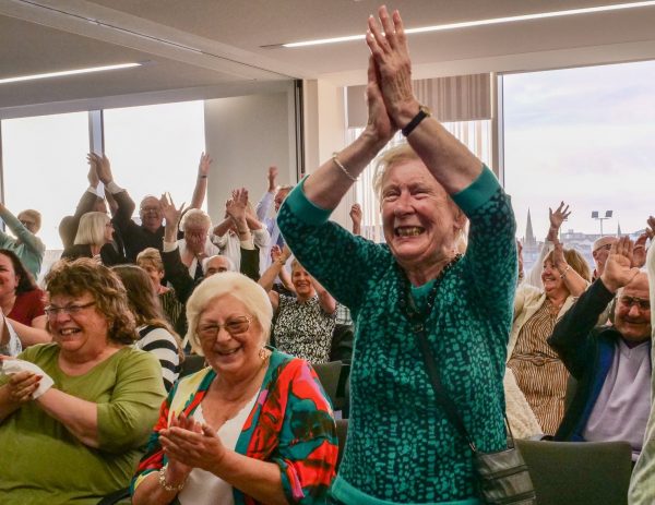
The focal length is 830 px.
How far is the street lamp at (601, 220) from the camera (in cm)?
898.4
